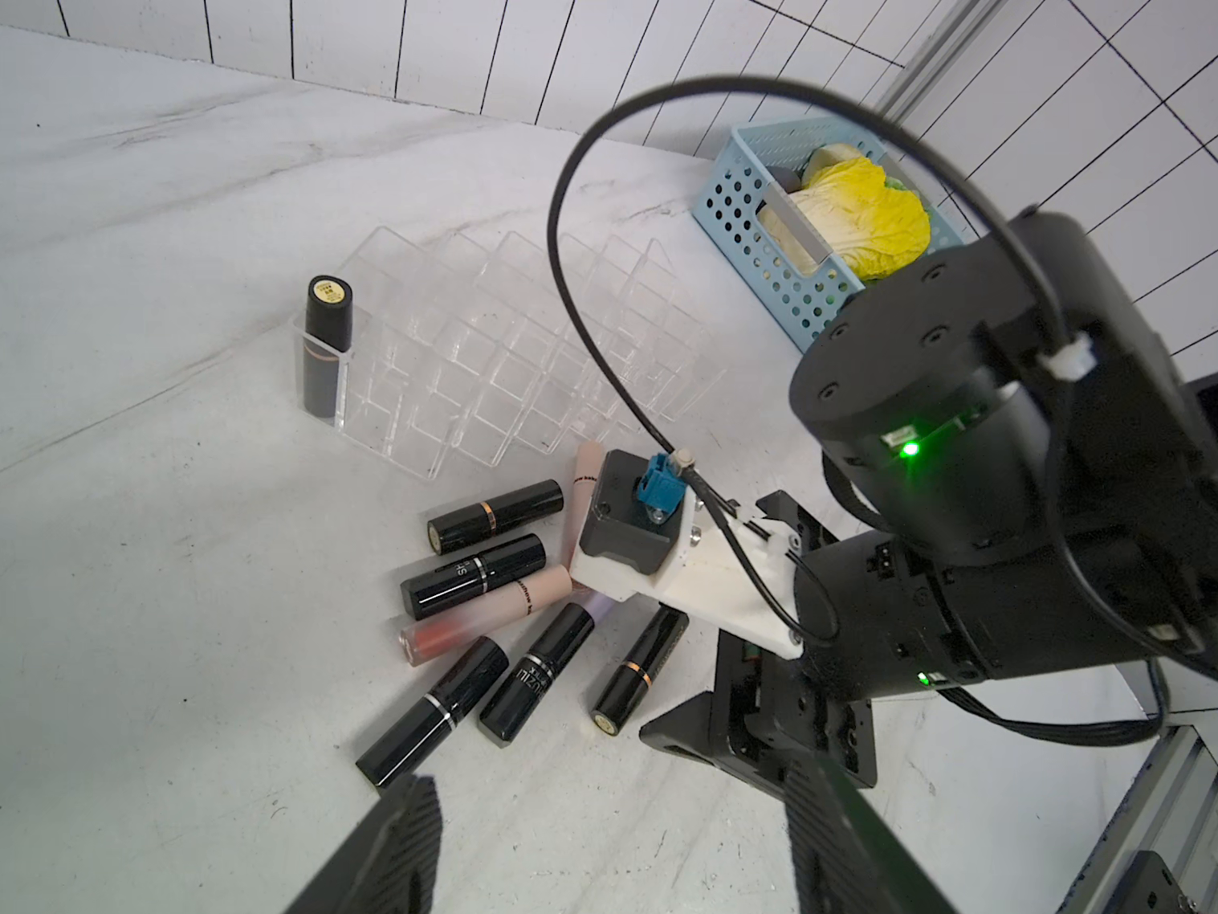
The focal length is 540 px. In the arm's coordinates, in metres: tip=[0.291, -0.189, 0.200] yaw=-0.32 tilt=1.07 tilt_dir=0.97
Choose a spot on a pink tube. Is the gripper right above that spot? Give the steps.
Pink tube: pixel (446, 630)
Spot straight below the gripper: (400, 813)
Gap right in the picture: about 0.007 m
Gap up in the picture: about 0.072 m
Picture right, in the arm's axes = (cos(yaw), sin(yaw)) = (cos(-0.32), sin(-0.32)) = (0.949, -0.315)
Picture up, in the arm's axes = (-sin(yaw), cos(yaw)) = (0.315, 0.949)
Move = gap right * picture right + gap up * picture up = 0.007 * (0.949, -0.315) + 0.072 * (0.315, 0.949) = (0.029, 0.066) m
Target = tip + move = (0.291, -0.189) + (0.029, 0.066) = (0.320, -0.123) m
Distance to move = sqrt(0.029^2 + 0.066^2) = 0.072 m
Lined up (within 0.02 m)? 0.072 >= 0.02, so no
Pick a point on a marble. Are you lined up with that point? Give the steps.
Marble: pixel (98, 674)
Spot straight below the gripper: (400, 813)
Gap right in the picture: about -0.123 m
Gap up in the picture: about 0.044 m
Picture right, in the arm's axes = (cos(yaw), sin(yaw)) = (cos(-0.32), sin(-0.32)) = (0.949, -0.315)
Picture up, in the arm's axes = (-sin(yaw), cos(yaw)) = (0.315, 0.949)
Move = gap right * picture right + gap up * picture up = -0.123 * (0.949, -0.315) + 0.044 * (0.315, 0.949) = (-0.103, 0.081) m
Target = tip + move = (0.291, -0.189) + (-0.103, 0.081) = (0.188, -0.108) m
Distance to move = sqrt((-0.103)^2 + 0.081^2) = 0.131 m
Lined up (within 0.02 m)? 0.131 >= 0.02, so no
